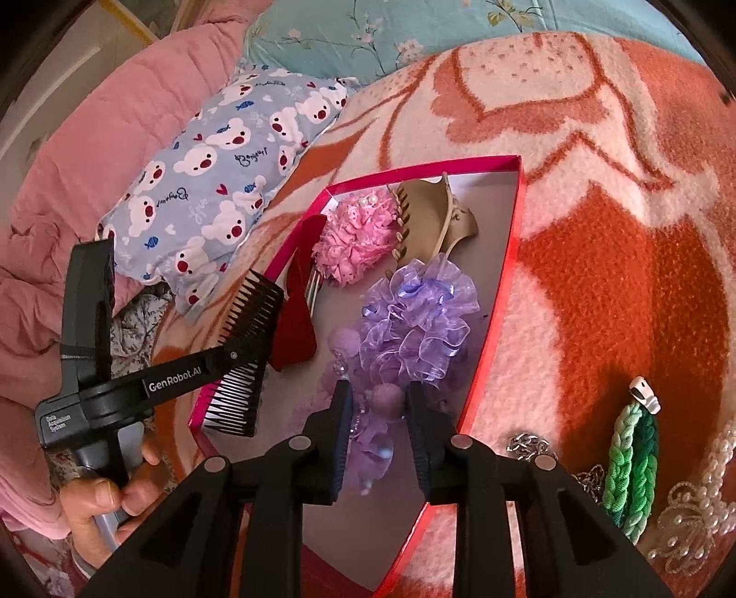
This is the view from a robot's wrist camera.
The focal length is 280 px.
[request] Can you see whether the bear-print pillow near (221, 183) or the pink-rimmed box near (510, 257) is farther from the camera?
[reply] the bear-print pillow
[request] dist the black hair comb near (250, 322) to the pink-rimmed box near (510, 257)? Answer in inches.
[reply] 7.7 in
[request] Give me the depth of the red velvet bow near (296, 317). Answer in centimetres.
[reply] 20.3 cm
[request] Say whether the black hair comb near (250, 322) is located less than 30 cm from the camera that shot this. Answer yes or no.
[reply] yes
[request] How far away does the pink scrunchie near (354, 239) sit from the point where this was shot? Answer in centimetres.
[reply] 21.3 cm
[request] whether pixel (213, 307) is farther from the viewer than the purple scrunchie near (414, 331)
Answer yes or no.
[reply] yes
